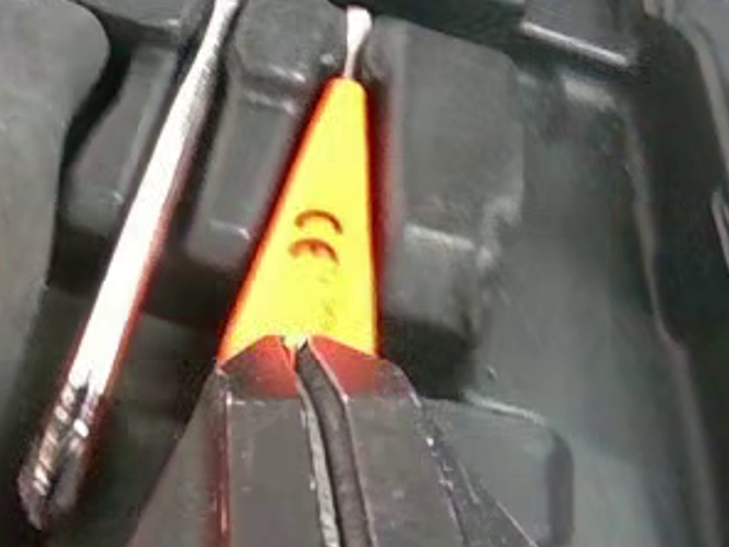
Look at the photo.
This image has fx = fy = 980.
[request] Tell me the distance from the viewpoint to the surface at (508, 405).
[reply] 133 mm from the camera.
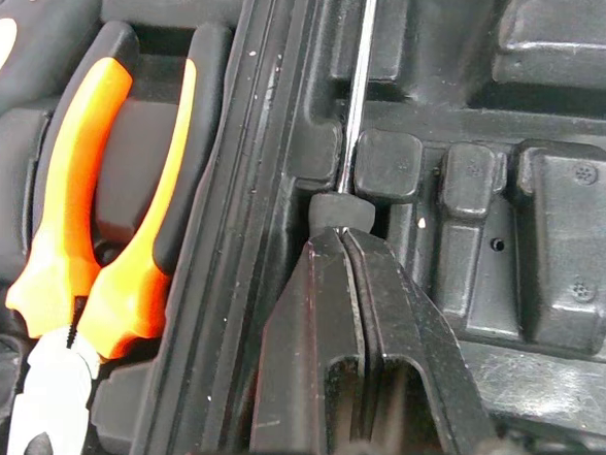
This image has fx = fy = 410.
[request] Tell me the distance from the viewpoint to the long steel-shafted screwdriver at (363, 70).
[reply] 124 mm from the camera.
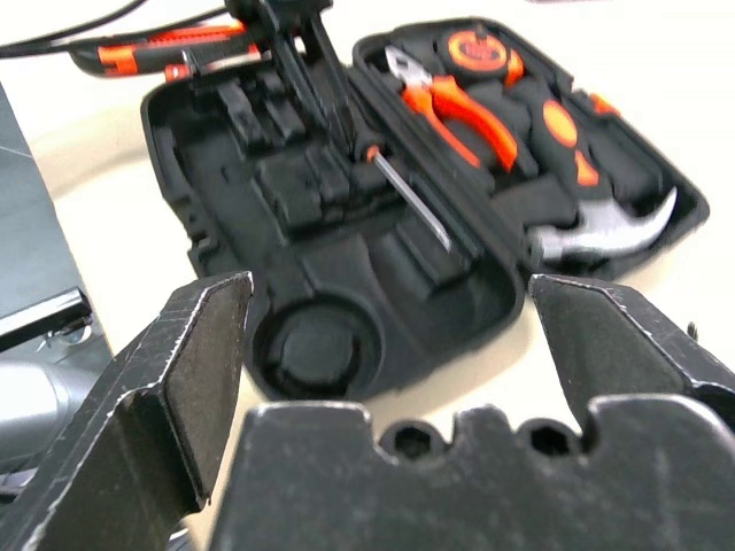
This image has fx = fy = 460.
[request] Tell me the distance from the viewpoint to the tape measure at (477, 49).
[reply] 346 mm from the camera.
